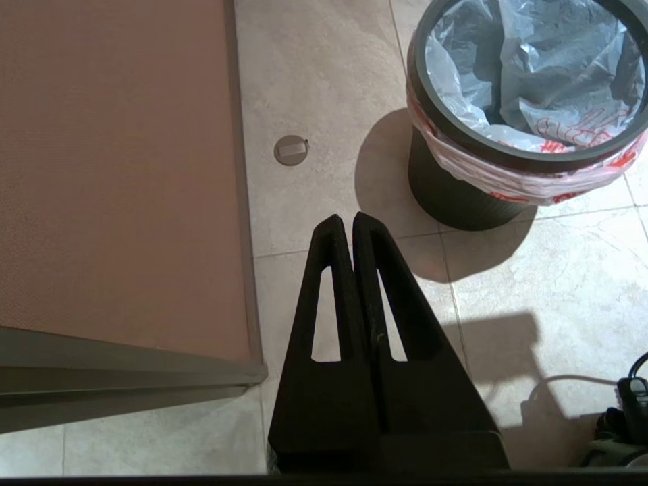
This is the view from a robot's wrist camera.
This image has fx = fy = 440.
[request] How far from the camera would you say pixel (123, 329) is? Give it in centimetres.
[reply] 28.1 centimetres.
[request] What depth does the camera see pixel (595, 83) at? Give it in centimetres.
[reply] 52.3 centimetres from the camera.
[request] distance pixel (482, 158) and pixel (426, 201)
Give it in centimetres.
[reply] It comes to 24.6 centimetres.
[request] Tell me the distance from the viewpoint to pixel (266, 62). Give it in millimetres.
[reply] 820 millimetres from the camera.
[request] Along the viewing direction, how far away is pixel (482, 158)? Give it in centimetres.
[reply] Close to 43.5 centimetres.
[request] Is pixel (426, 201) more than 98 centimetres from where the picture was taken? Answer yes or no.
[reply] No.
